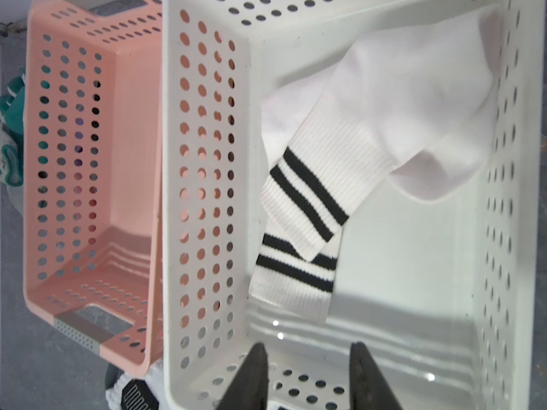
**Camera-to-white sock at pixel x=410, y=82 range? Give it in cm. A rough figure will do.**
17 centimeters

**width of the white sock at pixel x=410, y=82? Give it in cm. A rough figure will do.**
8 centimeters

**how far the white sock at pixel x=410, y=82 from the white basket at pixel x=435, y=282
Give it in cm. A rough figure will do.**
12 centimeters

